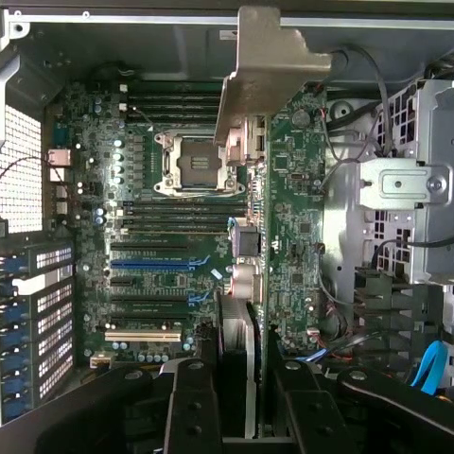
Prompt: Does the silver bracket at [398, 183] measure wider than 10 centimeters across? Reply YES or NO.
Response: NO

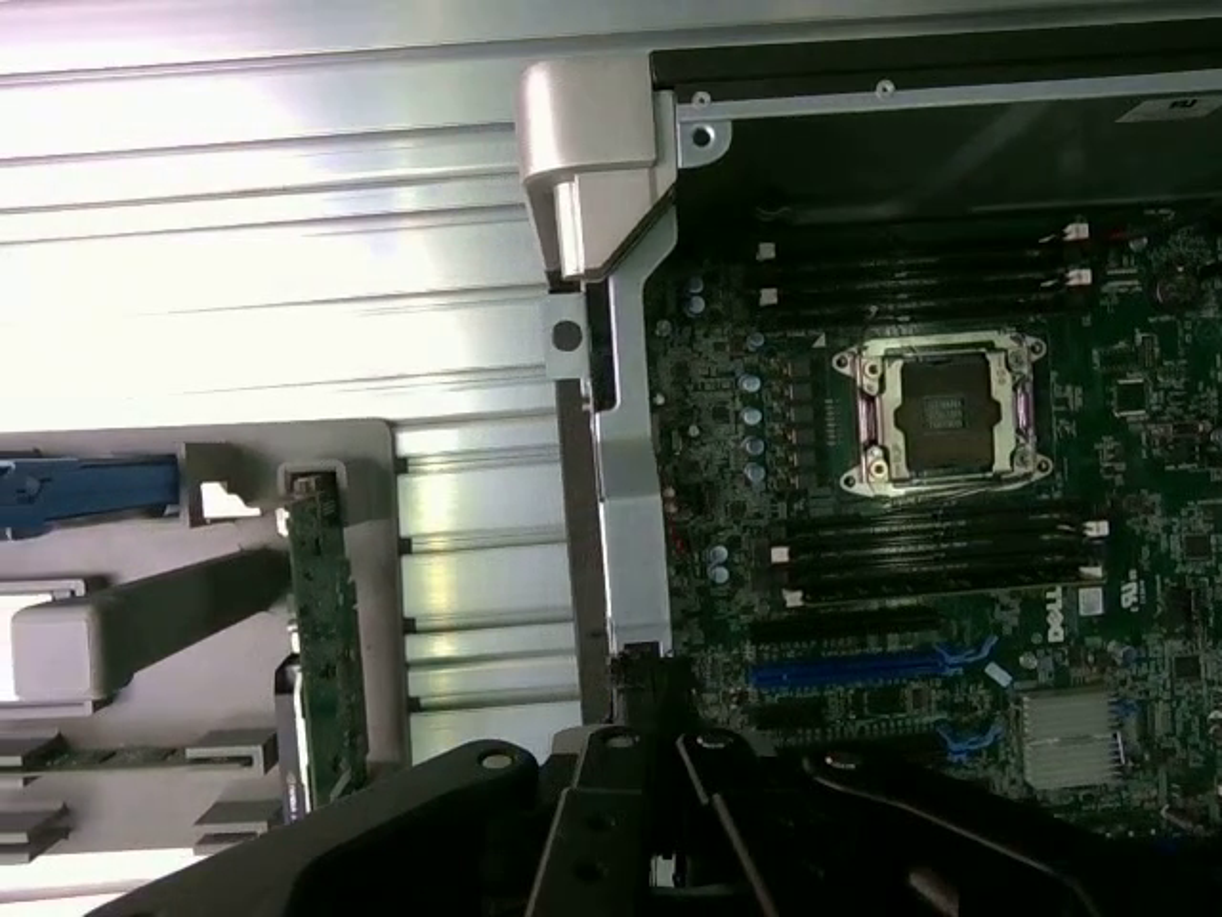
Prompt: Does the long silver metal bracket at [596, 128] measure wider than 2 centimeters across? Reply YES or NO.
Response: YES

